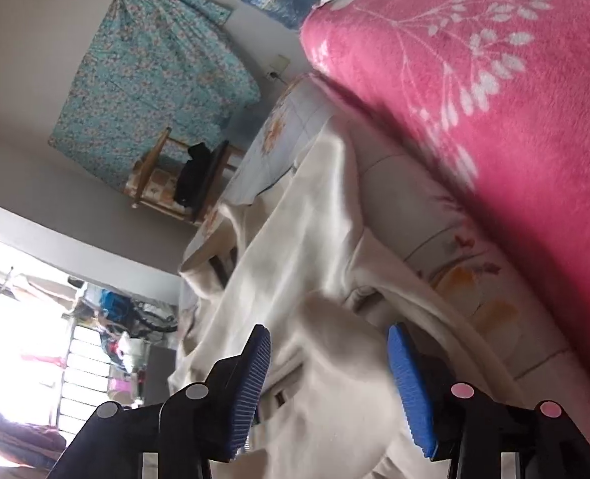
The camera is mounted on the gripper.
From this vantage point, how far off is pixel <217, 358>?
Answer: I'd say 391 millimeters.
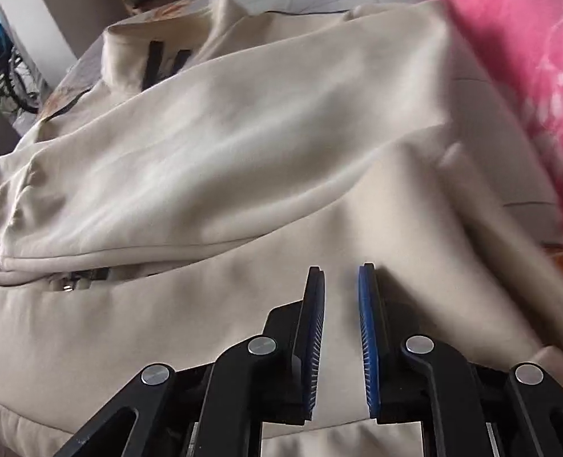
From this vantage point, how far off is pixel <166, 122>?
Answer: I'd say 245 millimeters.
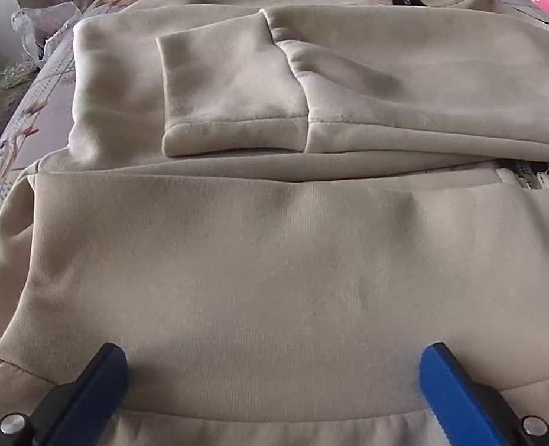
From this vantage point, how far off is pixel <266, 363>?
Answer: I'd say 109 millimeters.
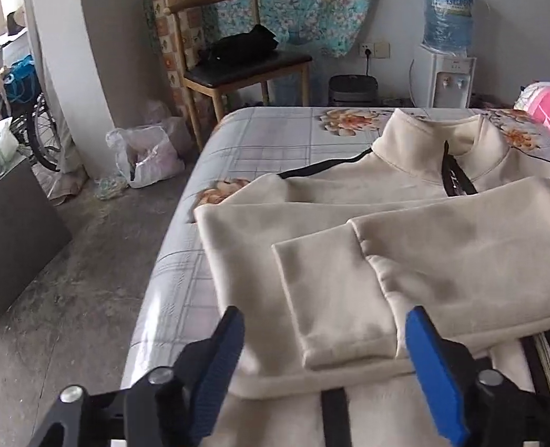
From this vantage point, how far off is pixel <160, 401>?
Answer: I'd say 67 millimeters.
